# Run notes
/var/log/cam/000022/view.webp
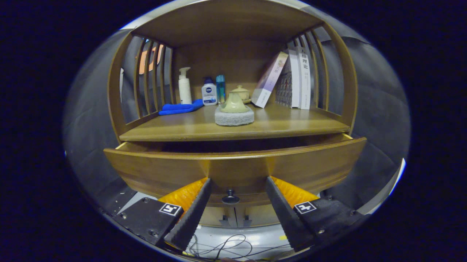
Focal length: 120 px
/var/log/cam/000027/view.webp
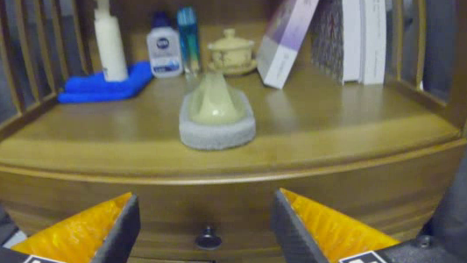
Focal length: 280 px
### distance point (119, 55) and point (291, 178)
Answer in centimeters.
The distance of point (119, 55) from point (291, 178) is about 38.7 cm.

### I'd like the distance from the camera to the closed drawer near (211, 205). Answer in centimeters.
Seen from the camera, the closed drawer near (211, 205) lies at a depth of 23.4 cm.

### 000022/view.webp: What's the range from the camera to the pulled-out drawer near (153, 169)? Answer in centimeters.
The distance between the camera and the pulled-out drawer near (153, 169) comes out to 13.1 cm.

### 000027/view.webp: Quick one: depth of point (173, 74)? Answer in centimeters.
From the look of it, point (173, 74) is 49.9 cm from the camera.

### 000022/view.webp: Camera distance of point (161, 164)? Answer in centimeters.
Point (161, 164) sits 12.6 cm from the camera.

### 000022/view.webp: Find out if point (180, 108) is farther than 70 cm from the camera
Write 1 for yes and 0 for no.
0

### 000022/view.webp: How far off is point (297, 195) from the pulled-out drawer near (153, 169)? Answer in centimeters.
In the real scene, the pulled-out drawer near (153, 169) and point (297, 195) are separated by 18.5 cm, point to point.

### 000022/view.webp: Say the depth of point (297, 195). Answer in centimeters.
Seen from the camera, point (297, 195) lies at a depth of 8.6 cm.

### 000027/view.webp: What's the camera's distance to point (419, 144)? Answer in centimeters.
The distance between the camera and point (419, 144) comes out to 22.8 cm.

